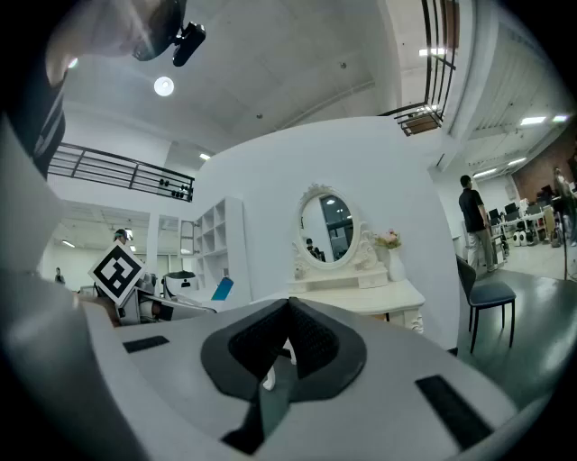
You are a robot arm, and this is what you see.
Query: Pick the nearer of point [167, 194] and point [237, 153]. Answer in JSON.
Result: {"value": "point [237, 153]"}
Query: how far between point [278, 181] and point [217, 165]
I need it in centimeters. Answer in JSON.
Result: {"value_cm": 184}
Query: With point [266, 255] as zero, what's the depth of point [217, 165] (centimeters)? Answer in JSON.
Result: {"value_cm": 102}
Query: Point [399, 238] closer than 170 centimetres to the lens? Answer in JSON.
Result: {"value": true}
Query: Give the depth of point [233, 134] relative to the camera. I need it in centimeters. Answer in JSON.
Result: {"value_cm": 423}
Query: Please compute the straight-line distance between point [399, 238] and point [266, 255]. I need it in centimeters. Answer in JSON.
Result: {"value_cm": 116}
